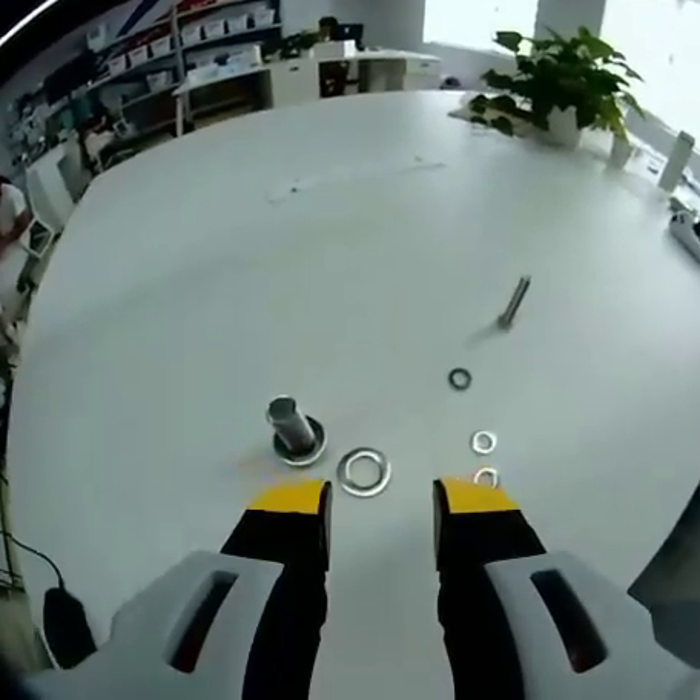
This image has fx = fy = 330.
Operator: If a laser pointer's dot moved from the washer near x=364, y=491 to the potted plant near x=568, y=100 on a screen displaying this picture, would it travel left or right?
Robot: right
Operator: Which sits closer to the frame's right border: the washer near x=364, y=491 or the potted plant?
Robot: the potted plant
Operator: If a robot cleared objects in order of distance from the camera, nearest first, would the potted plant be cleared before the washer near x=364, y=491?
Robot: no
Operator: If a printer prints this photo starting from its bottom edge, which of the washer near x=364, y=491 or the potted plant gets printed first?
Robot: the washer
